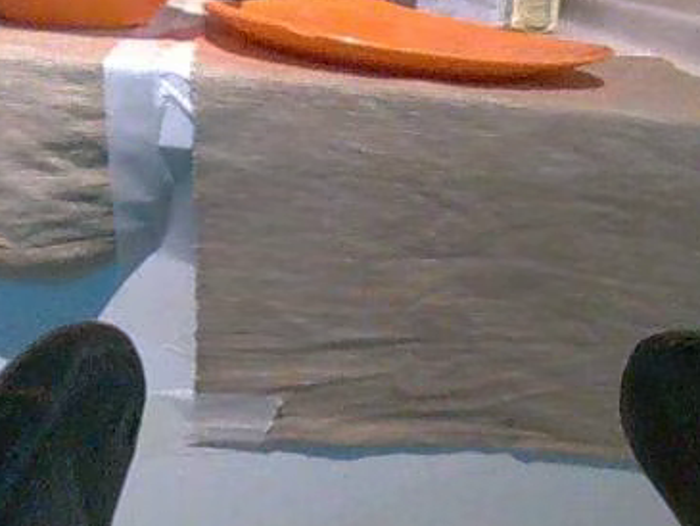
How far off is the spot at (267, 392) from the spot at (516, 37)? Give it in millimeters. 284
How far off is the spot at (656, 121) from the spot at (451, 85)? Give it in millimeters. 101
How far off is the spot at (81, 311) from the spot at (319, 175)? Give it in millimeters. 147
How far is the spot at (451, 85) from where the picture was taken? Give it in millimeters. 383
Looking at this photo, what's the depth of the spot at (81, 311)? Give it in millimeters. 407
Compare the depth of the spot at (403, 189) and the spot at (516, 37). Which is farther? spot at (516, 37)
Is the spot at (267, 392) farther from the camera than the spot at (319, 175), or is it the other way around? spot at (267, 392)
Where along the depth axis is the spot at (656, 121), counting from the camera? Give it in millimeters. 384
